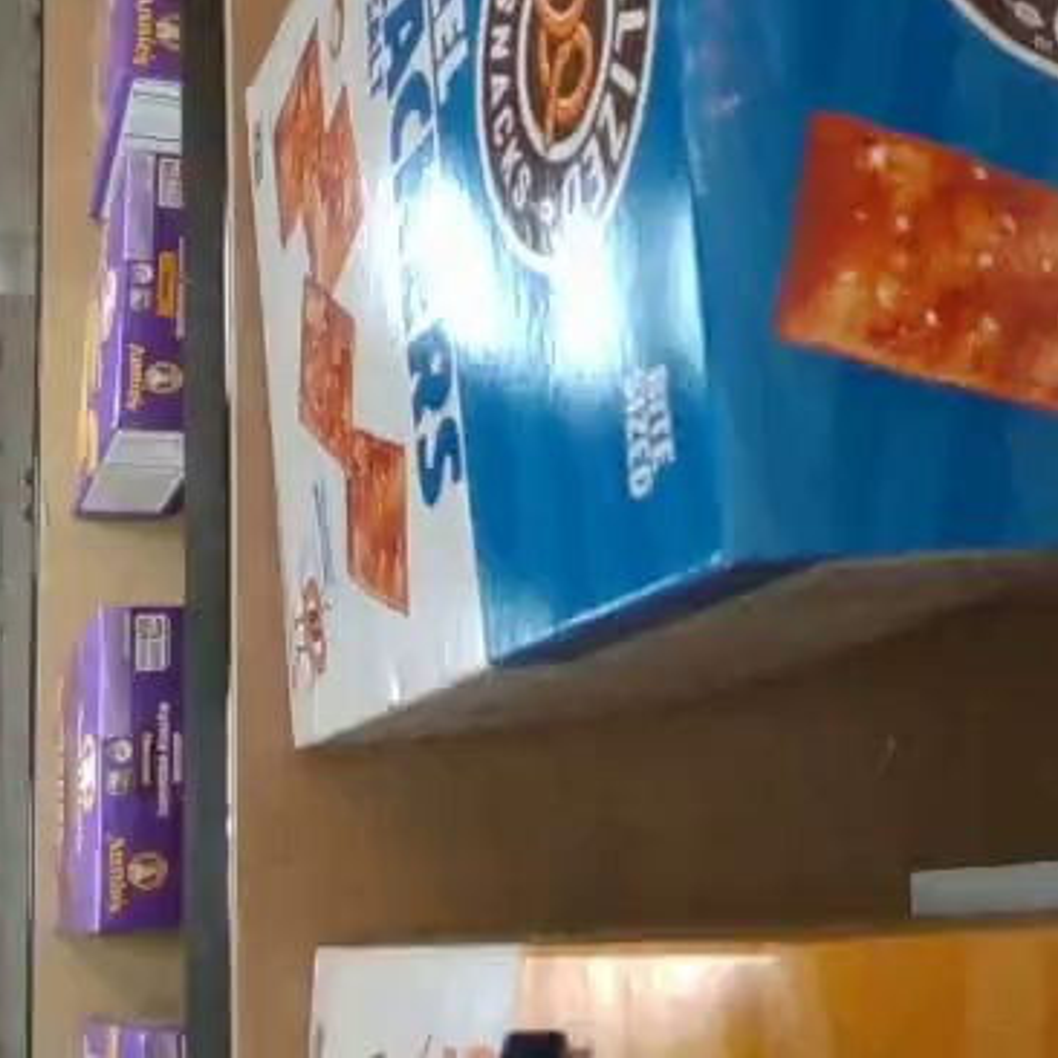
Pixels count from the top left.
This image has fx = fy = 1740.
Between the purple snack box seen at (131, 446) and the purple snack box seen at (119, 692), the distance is 13 cm.
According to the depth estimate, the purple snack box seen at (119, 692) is 76 cm from the camera.
